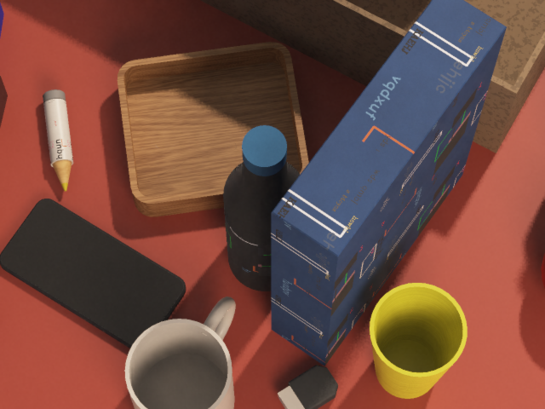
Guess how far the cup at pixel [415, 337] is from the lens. 1.29 metres
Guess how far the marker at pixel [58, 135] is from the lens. 1.34 metres
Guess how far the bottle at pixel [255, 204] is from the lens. 1.16 metres
